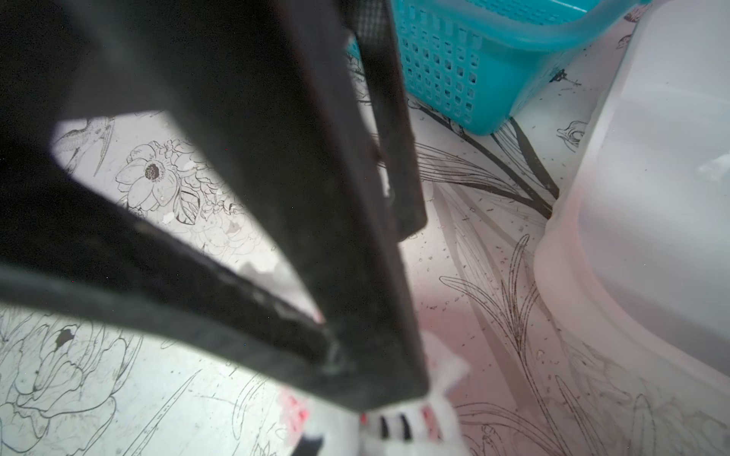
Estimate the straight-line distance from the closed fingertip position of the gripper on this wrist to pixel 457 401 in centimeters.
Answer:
9.5

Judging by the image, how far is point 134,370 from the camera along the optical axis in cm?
18.8

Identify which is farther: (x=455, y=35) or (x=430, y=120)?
(x=430, y=120)

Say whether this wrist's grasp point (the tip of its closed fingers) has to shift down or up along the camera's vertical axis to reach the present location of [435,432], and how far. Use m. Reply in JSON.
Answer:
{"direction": "down", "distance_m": 0.056}

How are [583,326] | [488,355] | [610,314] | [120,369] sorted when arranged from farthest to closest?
[120,369]
[488,355]
[583,326]
[610,314]

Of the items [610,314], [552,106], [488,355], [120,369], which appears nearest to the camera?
[610,314]

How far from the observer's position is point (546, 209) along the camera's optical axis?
19.5 centimetres

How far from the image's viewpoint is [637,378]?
0.479 feet

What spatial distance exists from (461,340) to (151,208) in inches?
11.58

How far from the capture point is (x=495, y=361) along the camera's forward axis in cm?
15.9

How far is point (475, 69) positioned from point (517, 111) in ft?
0.317

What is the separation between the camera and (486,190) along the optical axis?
0.209 metres

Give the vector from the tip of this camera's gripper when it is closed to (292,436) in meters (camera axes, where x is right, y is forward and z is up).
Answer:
(-0.041, 0.062, -0.071)

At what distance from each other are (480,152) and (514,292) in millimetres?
113

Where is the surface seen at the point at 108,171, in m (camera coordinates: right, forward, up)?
(-0.274, 0.281, 0.054)

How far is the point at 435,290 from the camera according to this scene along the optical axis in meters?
0.182

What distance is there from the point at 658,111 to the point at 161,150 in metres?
0.470

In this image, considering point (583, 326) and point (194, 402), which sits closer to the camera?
point (583, 326)

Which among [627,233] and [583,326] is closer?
[583,326]

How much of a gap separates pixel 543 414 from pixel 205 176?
0.317 m

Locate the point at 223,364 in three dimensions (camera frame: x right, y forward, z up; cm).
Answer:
(-9.5, 18.0, -9.2)

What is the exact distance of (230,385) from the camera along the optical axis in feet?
0.571

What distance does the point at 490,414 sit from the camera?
14.9 cm

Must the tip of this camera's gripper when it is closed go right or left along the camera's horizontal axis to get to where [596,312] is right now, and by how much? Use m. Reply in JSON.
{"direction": "right", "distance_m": 0.108}

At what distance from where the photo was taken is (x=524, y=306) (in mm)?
170

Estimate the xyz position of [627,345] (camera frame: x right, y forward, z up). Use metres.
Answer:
(0.124, 0.118, -0.052)

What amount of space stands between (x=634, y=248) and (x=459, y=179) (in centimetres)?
12.2
